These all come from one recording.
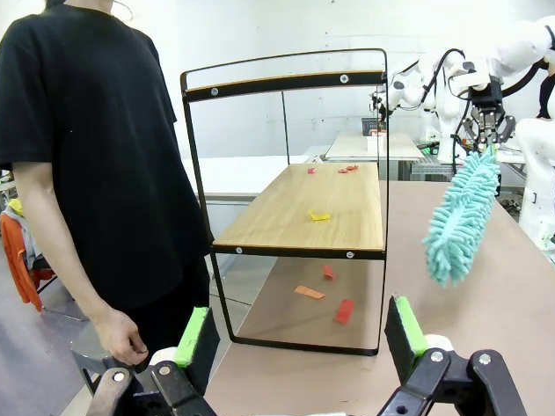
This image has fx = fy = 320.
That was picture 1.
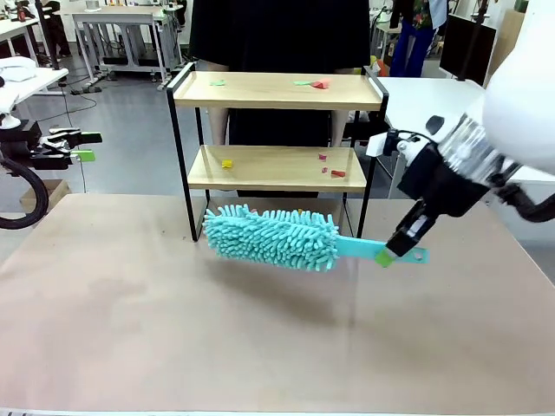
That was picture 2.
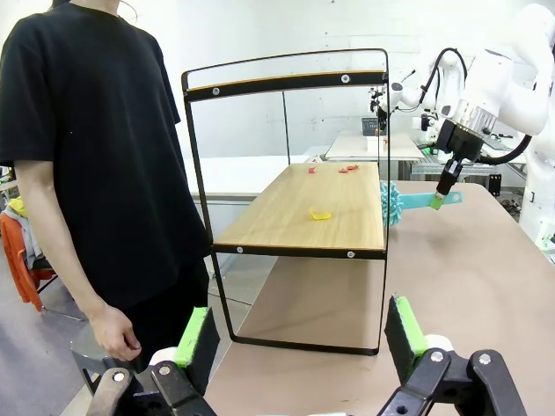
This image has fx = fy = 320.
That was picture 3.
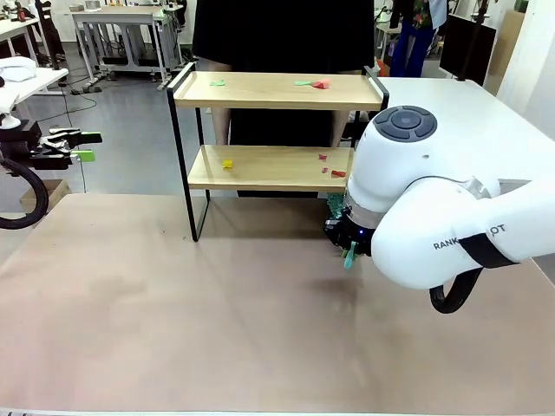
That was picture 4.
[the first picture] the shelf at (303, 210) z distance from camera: 0.441 metres
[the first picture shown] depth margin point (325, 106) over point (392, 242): 2.560 metres
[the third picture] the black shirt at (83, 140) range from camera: 0.435 metres
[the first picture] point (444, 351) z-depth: 0.089 metres
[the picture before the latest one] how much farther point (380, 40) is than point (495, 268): 2.329 metres
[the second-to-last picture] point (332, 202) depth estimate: 0.458 metres
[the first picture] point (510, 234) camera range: 0.613 metres
